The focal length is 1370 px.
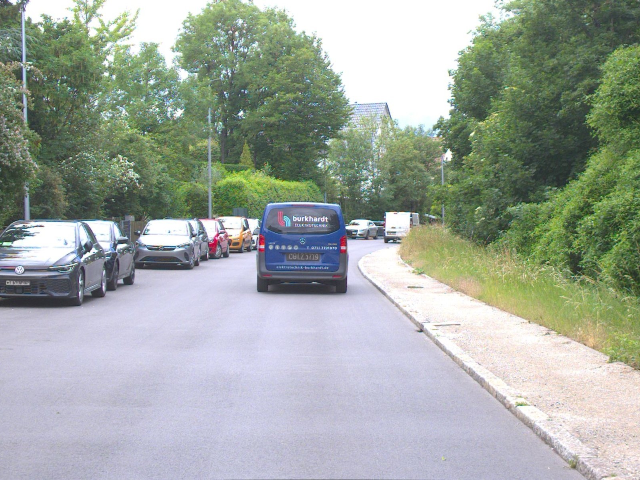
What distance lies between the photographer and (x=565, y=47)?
39.0 metres

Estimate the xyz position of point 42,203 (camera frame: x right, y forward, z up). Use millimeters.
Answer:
(-7984, 39352, 1040)

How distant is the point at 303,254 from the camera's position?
88.6 ft

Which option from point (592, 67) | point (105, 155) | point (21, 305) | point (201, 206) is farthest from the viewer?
point (201, 206)

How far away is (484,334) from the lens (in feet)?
59.1

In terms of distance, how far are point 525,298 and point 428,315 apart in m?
1.54

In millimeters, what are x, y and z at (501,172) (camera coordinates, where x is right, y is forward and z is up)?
(5541, 41864, 2038)

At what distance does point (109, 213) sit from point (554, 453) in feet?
125

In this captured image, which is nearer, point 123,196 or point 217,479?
point 217,479

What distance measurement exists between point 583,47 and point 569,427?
31.7 m

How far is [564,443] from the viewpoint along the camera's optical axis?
9181mm

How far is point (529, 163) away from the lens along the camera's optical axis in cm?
3897

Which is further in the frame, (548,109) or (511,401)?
(548,109)

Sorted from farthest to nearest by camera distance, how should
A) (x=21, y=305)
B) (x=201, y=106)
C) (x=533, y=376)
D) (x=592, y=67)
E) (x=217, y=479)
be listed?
(x=201, y=106)
(x=592, y=67)
(x=21, y=305)
(x=533, y=376)
(x=217, y=479)

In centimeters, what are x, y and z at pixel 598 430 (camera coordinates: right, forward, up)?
(198, 973, -134)

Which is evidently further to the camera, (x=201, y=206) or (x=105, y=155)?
(x=201, y=206)

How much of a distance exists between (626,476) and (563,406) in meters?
3.00

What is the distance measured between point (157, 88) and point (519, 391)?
52.5 m

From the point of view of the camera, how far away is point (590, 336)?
16188mm

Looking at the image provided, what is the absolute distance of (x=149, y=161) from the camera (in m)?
52.3

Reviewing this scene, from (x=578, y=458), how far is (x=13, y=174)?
999 inches

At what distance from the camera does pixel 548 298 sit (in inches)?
836

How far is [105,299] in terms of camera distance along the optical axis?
25.5m
